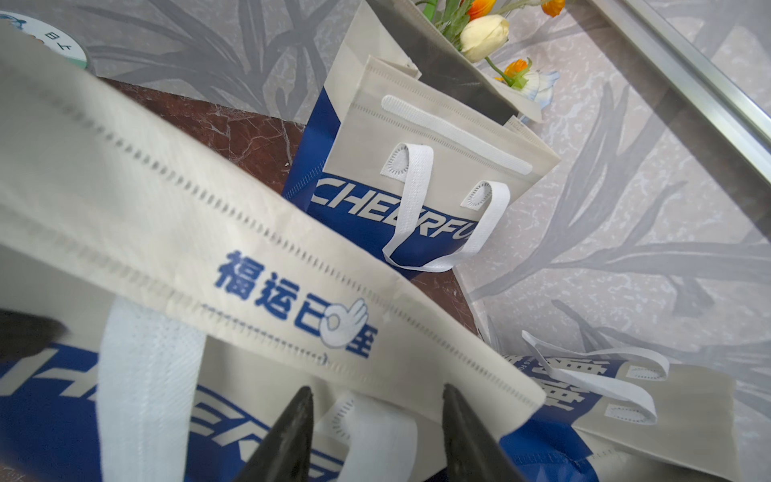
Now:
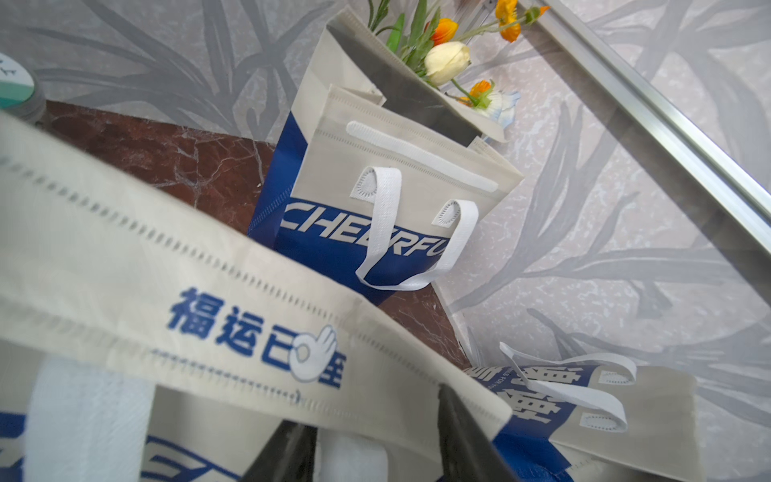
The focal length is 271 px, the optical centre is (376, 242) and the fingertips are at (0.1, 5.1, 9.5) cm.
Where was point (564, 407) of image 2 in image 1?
[588, 397]
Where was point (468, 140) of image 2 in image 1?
[504, 119]
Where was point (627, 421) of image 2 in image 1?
[657, 415]
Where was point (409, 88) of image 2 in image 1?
[445, 63]
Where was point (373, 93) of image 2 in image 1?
[409, 67]
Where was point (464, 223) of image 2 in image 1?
[494, 205]
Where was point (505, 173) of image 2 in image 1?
[541, 154]
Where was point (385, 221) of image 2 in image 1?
[415, 200]
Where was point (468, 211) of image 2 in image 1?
[499, 194]
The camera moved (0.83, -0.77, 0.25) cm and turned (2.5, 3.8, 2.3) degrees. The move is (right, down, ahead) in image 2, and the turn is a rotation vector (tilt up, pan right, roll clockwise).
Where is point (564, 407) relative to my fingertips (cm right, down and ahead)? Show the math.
Same point in image 1: (588, 397)
Lens distortion: small
Without the rotation = (588, 397) rotated by (-2.5, -3.8, -2.3) degrees = (571, 397)
Disparity in y = 397 - 407 = -10 px
Pixels from centre = 397 - 242 = 155 px
Depth = (focal length · move down - pixels from centre · move ahead) / disparity = (271 · (-0.77) - 155 · 0.25) / (-10) = (-208.67 - 38.75) / (-10) = -247.42 / (-10) = 24.7 cm
Right of the camera ≈ 17.2 cm
Down from the camera ≈ 14.0 cm
From the fingertips = (right, down, depth) - fingertips = (17.2, 14.0, 24.7) - (0.1, 5.1, 9.5) = (17.1, 8.9, 15.2) cm
Is that point where the fingertips would close? no
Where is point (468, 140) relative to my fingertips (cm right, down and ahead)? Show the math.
Same point in image 1: (504, 119)
Lens distortion: small
Without the rotation = (504, 119) rotated by (-2.5, -3.8, -2.3) degrees = (476, 132)
Disparity in x = 476 - 468 = 8 px, too small to triangulate
Estimated depth ≈ 25.6 cm
Right of the camera ≈ 8.7 cm
Down from the camera ≈ -9.0 cm
From the fingertips = (right, down, depth) - fingertips = (8.7, -9.0, 25.6) - (0.1, 5.1, 9.5) = (8.6, -14.1, 16.1) cm
Is that point where the fingertips would close? no
